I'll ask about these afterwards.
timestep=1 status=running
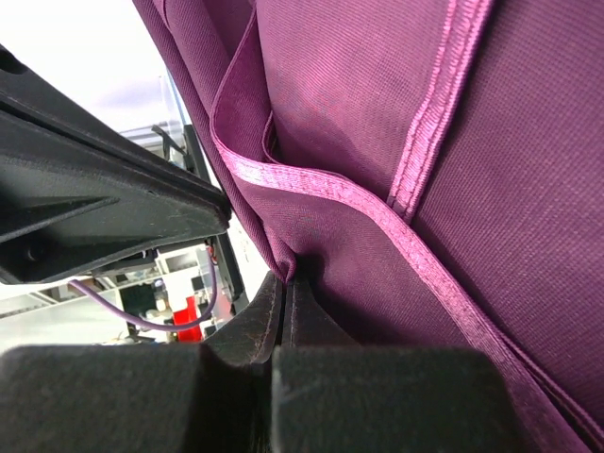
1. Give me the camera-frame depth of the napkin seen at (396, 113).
7.3 centimetres
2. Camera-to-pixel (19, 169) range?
11.0 centimetres
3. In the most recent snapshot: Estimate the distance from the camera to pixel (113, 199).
11.8 centimetres
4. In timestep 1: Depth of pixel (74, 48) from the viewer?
49.4 centimetres
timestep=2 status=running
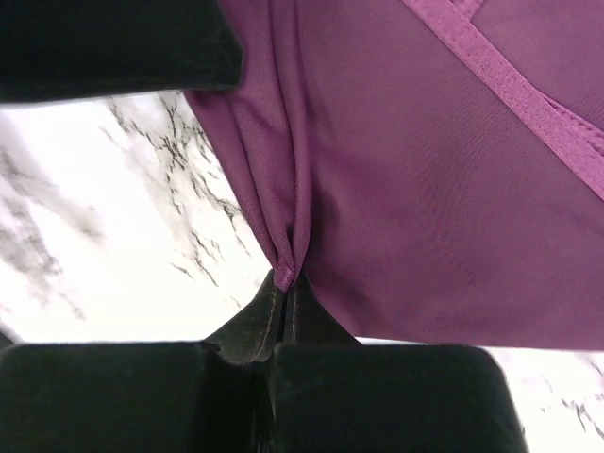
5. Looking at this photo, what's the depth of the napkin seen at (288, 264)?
13.3 centimetres
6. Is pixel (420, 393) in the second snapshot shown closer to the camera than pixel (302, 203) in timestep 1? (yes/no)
yes
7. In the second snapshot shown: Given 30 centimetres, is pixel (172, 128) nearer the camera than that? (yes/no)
yes
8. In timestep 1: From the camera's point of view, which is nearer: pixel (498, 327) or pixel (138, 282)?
pixel (498, 327)
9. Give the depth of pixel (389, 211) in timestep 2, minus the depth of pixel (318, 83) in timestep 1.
5.2 centimetres
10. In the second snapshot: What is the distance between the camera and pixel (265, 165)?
13.5 centimetres
